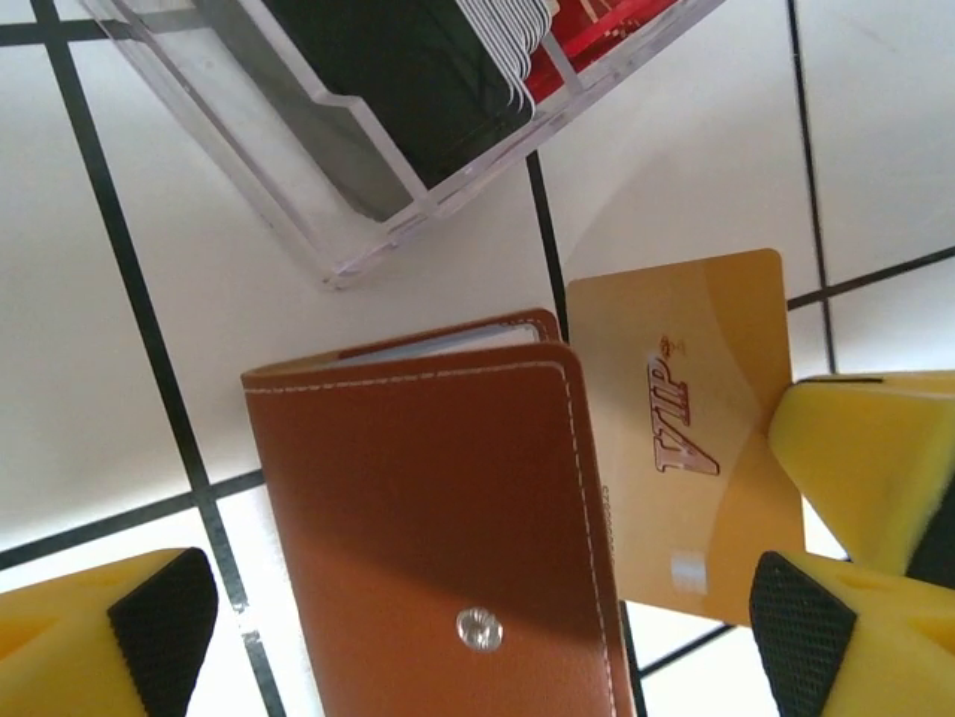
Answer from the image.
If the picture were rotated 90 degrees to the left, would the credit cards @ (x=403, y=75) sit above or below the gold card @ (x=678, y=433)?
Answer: below
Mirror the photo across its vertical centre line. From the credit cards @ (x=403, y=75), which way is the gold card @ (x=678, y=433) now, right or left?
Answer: left
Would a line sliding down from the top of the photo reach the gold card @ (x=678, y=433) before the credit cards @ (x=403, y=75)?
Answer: no
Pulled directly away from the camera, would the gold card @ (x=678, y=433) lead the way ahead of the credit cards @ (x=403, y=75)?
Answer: yes
